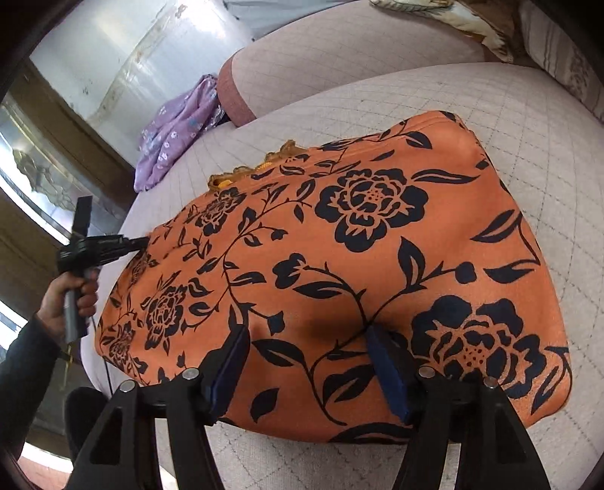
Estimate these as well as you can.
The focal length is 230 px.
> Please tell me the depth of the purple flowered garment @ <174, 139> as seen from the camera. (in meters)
0.468 m
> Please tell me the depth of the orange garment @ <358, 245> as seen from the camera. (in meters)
0.127 m
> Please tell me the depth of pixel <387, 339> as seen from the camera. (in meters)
0.091 m
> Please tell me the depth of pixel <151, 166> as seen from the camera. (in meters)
0.525 m
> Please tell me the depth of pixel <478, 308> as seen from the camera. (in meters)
0.083 m
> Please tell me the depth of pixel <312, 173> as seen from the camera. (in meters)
0.186 m
